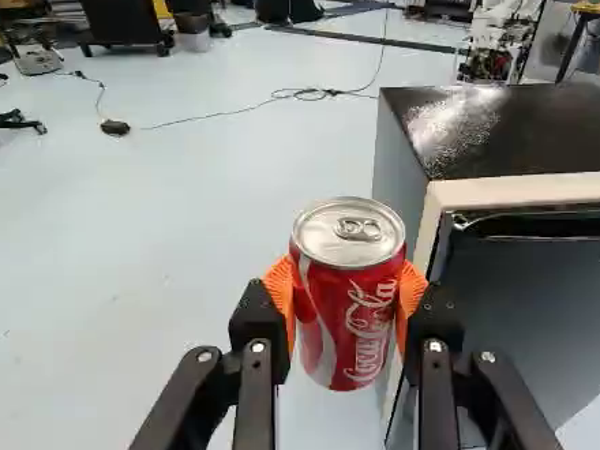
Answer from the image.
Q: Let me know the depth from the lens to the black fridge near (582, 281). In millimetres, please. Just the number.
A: 375
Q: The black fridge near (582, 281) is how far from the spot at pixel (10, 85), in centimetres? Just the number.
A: 448.9
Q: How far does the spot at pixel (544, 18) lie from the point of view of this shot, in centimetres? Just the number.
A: 263.6
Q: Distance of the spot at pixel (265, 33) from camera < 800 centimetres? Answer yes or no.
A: Yes
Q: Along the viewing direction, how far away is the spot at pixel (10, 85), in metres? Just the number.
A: 3.372
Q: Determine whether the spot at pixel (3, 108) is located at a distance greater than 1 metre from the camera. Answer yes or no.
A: Yes
